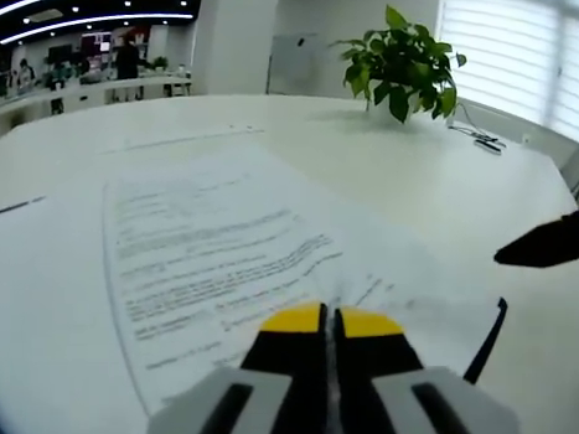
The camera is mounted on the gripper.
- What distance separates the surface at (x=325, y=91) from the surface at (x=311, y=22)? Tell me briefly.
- Just about 105.4 cm.
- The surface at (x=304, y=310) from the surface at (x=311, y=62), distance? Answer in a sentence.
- My estimate is 327.0 cm.
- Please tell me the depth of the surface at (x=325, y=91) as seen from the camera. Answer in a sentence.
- The surface at (x=325, y=91) sits about 277.9 cm away.
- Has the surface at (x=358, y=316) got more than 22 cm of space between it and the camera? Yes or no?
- no
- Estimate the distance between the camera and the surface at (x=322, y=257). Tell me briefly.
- 15.8 cm from the camera.
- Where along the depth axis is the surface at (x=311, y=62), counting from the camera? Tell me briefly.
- Close to 275.8 cm.
